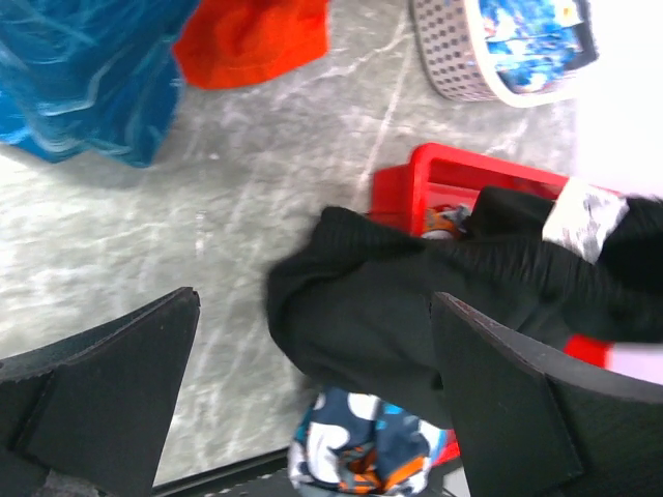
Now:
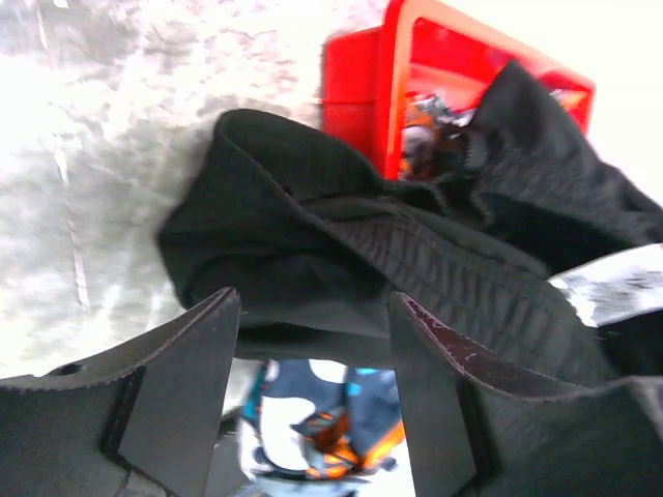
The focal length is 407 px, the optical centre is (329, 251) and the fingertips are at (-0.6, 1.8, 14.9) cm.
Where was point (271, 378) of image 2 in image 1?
[319, 408]
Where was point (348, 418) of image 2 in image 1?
[375, 450]
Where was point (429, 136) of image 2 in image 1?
[452, 235]
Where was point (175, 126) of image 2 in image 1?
[267, 226]
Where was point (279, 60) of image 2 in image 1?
[339, 184]
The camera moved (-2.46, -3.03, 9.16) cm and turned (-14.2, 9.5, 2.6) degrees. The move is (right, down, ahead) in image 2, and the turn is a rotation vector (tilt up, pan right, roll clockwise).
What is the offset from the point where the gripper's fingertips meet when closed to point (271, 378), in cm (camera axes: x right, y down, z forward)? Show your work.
In image 1: (319, 408)
Lens distortion: small
Corrected for the turn = (319, 408) rotated by (14.2, -9.5, -2.6) degrees = (258, 303)
Shift in y = 303 − 378 = -75 px
Pixels from centre = 303 − 251 = 52 px
Depth = (focal length × move down − pixels from centre × move ahead) ÷ shift = (407 × (-3.03) − 52 × 9.16) ÷ (-75) = (-1233.21 − 476.32) ÷ (-75) = -1709.53 ÷ (-75) = 22.8 cm
Right of the camera = (x − centre x) × depth ÷ focal length = (271 − 329) × 22.8 ÷ 407 = -3.2 cm
Down from the camera = (y − centre y) × depth ÷ focal length = (378 − 251) × 22.8 ÷ 407 = 7.1 cm
From the fingertips = (right, down, depth) − fingertips = (-3.2, 7.1, 22.8) − (-0.6, 1.8, 14.9) = (-2.6, 5.3, 7.9) cm
Is that point where the fingertips would close? no
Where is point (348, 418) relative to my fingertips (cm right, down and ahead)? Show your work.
In image 1: (375, 450)
Lens distortion: small
Corrected for the turn = (375, 450) rotated by (14.2, -9.5, -2.6) degrees = (312, 335)
Shift in y = 335 − 418 = -83 px
Pixels from centre = 335 − 251 = 84 px
Depth = (focal length × move down − pixels from centre × move ahead) ÷ shift = (407 × (-3.03) − 84 × 9.16) ÷ (-83) = (-1233.21 − 769.44) ÷ (-83) = -2002.65 ÷ (-83) = 24.1 cm
Right of the camera = (x − centre x) × depth ÷ focal length = (348 − 329) × 24.1 ÷ 407 = 1.1 cm
Down from the camera = (y − centre y) × depth ÷ focal length = (418 − 251) × 24.1 ÷ 407 = 9.9 cm
From the fingertips = (right, down, depth) − fingertips = (1.1, 9.9, 24.1) − (-0.6, 1.8, 14.9) = (1.7, 8.1, 9.2) cm
Is that point where the fingertips would close? no
